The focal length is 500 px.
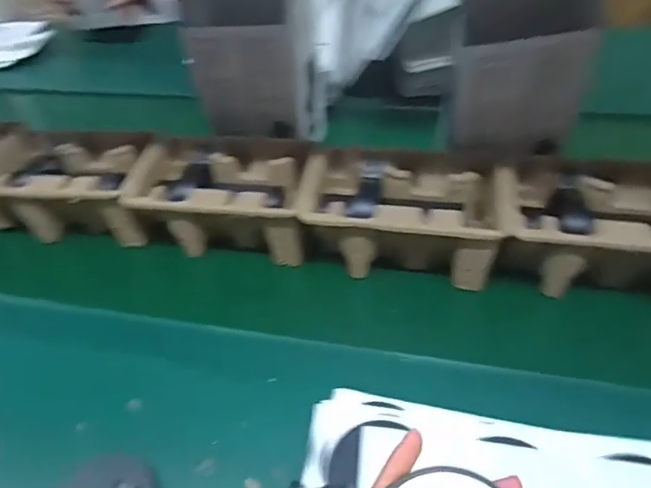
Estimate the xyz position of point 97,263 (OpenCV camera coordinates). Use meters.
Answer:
(-0.324, 0.028, 0.702)

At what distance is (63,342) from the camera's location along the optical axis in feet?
1.833

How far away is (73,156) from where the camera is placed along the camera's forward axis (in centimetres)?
70.4

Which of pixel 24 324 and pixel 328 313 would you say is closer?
pixel 24 324

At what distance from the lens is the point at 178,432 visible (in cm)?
50.3

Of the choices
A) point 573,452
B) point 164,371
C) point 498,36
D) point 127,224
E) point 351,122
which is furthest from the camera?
point 351,122

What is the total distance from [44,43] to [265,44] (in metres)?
0.791

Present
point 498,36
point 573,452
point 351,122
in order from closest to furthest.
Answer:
1. point 573,452
2. point 498,36
3. point 351,122

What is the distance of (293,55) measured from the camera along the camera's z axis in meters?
0.701

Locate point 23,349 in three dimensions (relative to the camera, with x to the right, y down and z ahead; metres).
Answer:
(-0.346, 0.121, 0.565)

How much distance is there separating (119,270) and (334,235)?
0.323 m

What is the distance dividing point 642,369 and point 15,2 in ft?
7.469

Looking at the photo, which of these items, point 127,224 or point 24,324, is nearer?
point 24,324

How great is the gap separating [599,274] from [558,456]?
25.5 cm

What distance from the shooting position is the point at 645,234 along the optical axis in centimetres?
51.2

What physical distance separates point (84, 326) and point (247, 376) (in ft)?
0.655

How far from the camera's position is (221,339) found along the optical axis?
546 mm

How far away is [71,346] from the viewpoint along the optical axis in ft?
1.824

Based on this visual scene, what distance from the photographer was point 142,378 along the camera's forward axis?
0.531 meters

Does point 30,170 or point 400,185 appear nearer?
point 400,185

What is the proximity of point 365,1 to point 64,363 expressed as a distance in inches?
34.87

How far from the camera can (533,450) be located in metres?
0.438

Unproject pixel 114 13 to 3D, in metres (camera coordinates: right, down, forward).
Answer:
(-0.506, -0.551, 1.187)
